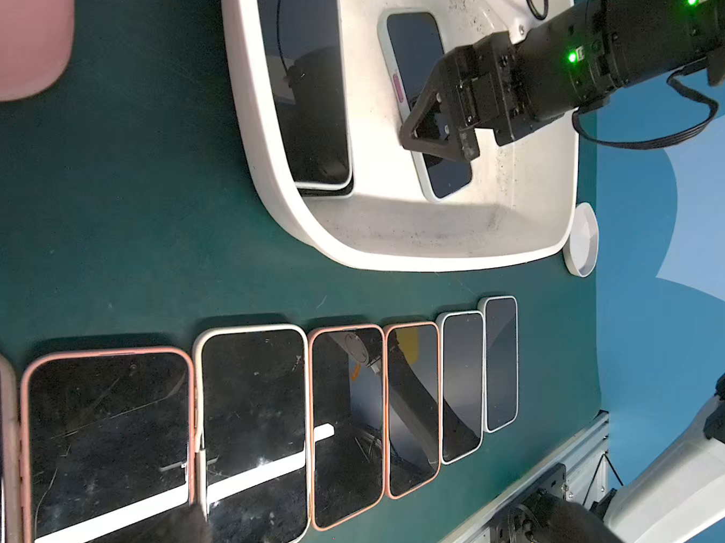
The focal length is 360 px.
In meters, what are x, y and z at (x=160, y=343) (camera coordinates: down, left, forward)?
(0.040, 0.117, 0.215)

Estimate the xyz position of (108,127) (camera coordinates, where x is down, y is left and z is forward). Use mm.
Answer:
(-71, 134, 205)

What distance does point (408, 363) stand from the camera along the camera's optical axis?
1.083 feet

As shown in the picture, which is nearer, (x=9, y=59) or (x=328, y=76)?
(x=9, y=59)

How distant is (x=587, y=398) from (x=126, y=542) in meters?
0.67

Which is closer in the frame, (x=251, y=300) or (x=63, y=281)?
(x=63, y=281)

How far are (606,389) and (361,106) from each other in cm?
66.6

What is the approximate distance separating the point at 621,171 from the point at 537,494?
50.9 centimetres

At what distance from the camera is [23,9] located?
14.9 centimetres

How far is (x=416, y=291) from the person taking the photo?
345 millimetres

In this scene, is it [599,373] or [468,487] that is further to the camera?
[599,373]

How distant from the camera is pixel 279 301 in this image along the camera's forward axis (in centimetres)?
26.1

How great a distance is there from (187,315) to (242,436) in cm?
8.2

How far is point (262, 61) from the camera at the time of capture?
171 mm

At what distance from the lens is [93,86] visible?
202 millimetres

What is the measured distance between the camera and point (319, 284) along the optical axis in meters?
0.28

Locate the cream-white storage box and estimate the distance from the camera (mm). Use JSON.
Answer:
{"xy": [374, 257], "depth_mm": 212}

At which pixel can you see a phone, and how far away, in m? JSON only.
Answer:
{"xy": [415, 39], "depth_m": 0.333}

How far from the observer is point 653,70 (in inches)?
7.96
